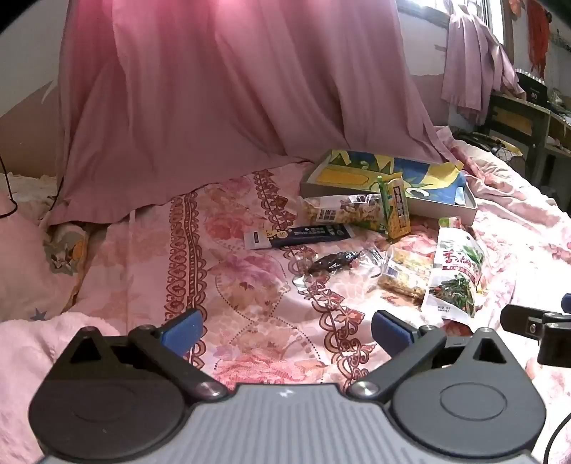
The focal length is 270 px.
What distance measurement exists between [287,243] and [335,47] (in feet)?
1.907

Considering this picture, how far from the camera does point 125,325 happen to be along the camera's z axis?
0.276 metres

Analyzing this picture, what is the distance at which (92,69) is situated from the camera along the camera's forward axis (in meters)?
0.415

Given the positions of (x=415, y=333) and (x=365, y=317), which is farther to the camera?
(x=365, y=317)

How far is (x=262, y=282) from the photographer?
1.076 feet

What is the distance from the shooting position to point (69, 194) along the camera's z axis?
0.418 meters

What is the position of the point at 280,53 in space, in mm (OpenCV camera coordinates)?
(-19, -518, 563)

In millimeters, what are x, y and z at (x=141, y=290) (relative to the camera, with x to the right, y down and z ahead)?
(-201, 57, 323)

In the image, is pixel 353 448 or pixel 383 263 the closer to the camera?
pixel 353 448

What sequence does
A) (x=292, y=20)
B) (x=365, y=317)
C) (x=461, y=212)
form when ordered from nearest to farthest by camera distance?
(x=365, y=317) → (x=461, y=212) → (x=292, y=20)

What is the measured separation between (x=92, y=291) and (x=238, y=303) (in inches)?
9.34

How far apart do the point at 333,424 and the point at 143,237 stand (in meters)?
0.471

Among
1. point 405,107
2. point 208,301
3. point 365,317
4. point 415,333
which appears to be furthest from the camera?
point 405,107

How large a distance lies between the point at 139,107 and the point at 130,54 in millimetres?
141

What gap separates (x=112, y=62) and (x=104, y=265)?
0.483m

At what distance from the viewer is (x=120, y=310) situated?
29.6 cm

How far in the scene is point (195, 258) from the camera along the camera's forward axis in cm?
38.7

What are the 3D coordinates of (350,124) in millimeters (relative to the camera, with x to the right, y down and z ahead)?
(194, -383, 737)

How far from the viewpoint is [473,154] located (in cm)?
63.0

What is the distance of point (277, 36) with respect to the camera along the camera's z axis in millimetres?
533

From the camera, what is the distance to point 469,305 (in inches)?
10.97

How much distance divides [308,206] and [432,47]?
2.992 feet

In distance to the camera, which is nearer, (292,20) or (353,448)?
(353,448)
